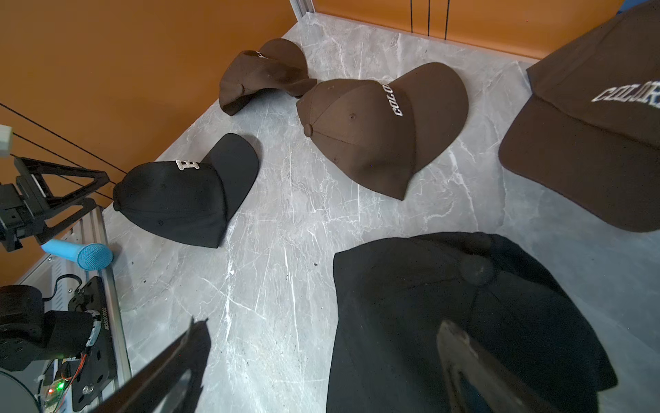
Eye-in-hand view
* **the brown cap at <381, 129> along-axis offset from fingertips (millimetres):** 226
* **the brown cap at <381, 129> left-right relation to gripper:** right
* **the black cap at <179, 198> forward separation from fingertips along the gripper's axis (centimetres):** 29.4
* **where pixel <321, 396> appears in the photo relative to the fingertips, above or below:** below
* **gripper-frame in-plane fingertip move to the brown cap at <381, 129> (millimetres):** right: 69 and up: 35
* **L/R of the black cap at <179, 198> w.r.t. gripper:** left
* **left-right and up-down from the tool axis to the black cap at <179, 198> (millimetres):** left: 249 and down: 85
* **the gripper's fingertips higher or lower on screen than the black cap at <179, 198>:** lower
